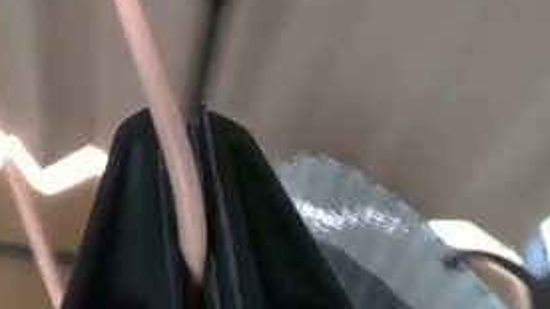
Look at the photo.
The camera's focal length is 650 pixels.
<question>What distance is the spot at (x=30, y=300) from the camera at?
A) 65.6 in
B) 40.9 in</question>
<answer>B</answer>
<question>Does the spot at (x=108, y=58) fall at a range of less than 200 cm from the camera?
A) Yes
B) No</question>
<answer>A</answer>
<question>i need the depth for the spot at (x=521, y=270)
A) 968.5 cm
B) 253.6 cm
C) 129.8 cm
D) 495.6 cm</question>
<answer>C</answer>
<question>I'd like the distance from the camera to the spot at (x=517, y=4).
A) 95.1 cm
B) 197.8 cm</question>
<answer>A</answer>
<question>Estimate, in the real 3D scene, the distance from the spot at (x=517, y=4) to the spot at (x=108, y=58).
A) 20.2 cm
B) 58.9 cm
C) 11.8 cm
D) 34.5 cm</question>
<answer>B</answer>
